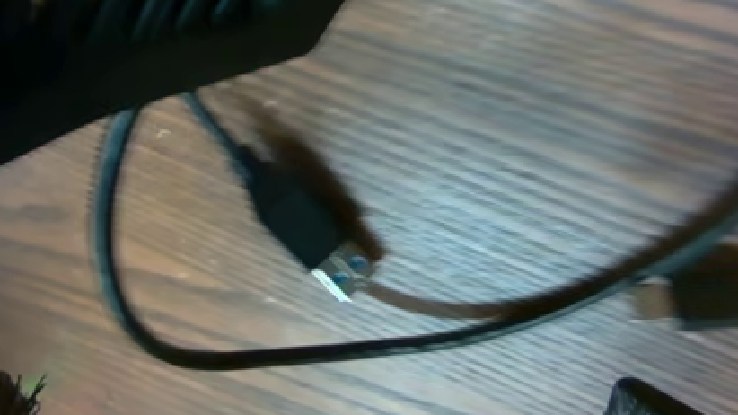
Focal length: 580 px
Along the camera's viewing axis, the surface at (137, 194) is 0.18 m out.
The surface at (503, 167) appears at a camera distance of 0.13 m.
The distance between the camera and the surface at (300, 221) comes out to 0.15 m.
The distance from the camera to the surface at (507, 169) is 0.13 m.
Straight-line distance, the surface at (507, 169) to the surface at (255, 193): 0.06 m.
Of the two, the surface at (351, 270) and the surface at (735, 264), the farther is the surface at (351, 270).
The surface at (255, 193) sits 0.15 m from the camera.
